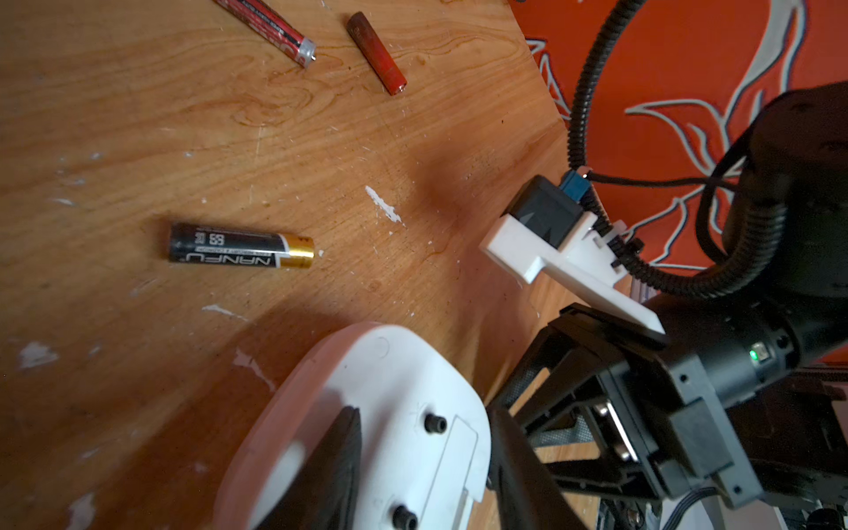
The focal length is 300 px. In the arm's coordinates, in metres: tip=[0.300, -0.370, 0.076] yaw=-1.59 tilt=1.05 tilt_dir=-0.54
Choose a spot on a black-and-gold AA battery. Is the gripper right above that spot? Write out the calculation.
Black-and-gold AA battery: at (198, 244)
Spot straight below the gripper: (397, 420)
Gap right in the picture: about -0.069 m
Gap up in the picture: about 0.055 m
Picture right, in the arm's axes = (cos(yaw), sin(yaw)) = (cos(-1.59), sin(-1.59)) = (-0.019, -1.000)
Picture up, in the arm's axes = (-sin(yaw), cos(yaw)) = (1.000, -0.019)
Move = gap right * picture right + gap up * picture up = -0.069 * (-0.019, -1.000) + 0.055 * (1.000, -0.019) = (0.056, 0.068) m
Goal = tip + move = (0.300, -0.370) + (0.056, 0.068) = (0.356, -0.302) m
Distance to move = sqrt(0.056^2 + 0.068^2) = 0.088 m
Lined up (within 0.02 m)? 0.088 >= 0.02, so no
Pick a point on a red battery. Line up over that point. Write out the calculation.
Red battery: at (296, 41)
Spot straight below the gripper: (397, 420)
Gap right in the picture: about -0.055 m
Gap up in the picture: about 0.166 m
Picture right, in the arm's axes = (cos(yaw), sin(yaw)) = (cos(-1.59), sin(-1.59)) = (-0.019, -1.000)
Picture up, in the arm's axes = (-sin(yaw), cos(yaw)) = (1.000, -0.019)
Move = gap right * picture right + gap up * picture up = -0.055 * (-0.019, -1.000) + 0.166 * (1.000, -0.019) = (0.167, 0.052) m
Goal = tip + move = (0.300, -0.370) + (0.167, 0.052) = (0.467, -0.318) m
Distance to move = sqrt(0.167^2 + 0.052^2) = 0.175 m
Lined up already (within 0.02 m)? 0.175 >= 0.02, so no
